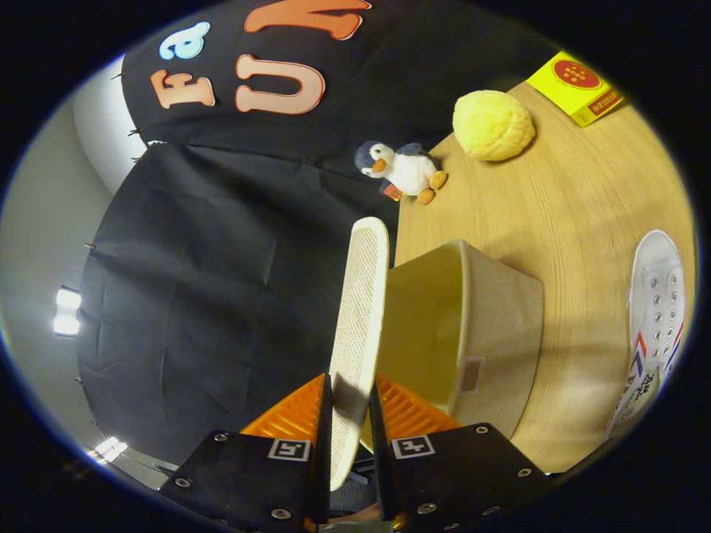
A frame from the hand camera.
Along the viewing direction, how far away is the point at (222,361)? Measure in mm. Roughly is fine. Tell me briefly.
Answer:
Close to 748 mm.
At which pixel can you see the small plush penguin, and how far away, in mm?
Answer:
(404,170), 513 mm
Determine whether the point at (295,269) is located at a distance greater than 500 mm from the camera. True or false?
Answer:
true
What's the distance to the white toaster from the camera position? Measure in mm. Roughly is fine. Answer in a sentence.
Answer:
I can't tell, because I don't see any white toaster.
Please report the distance between the lens and the beige storage box. Measure in mm. Roughly is fine. Answer in a sentence.
Answer:
It's roughly 188 mm from the lens.
